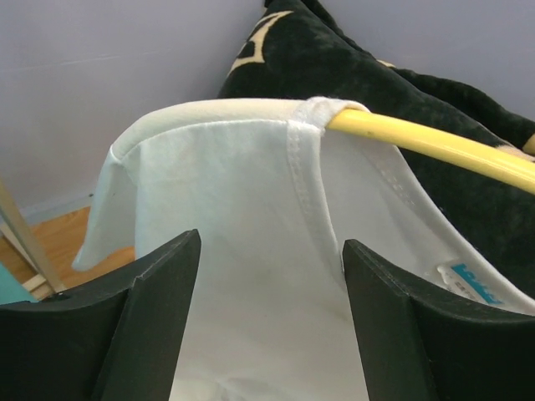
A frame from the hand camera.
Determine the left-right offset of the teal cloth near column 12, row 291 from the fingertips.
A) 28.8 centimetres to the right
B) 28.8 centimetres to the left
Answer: B)
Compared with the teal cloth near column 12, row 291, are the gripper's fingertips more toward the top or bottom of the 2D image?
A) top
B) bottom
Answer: A)
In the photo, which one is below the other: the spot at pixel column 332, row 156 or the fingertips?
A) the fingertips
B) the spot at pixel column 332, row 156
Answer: A)
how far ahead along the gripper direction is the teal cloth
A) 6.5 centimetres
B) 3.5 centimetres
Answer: A)
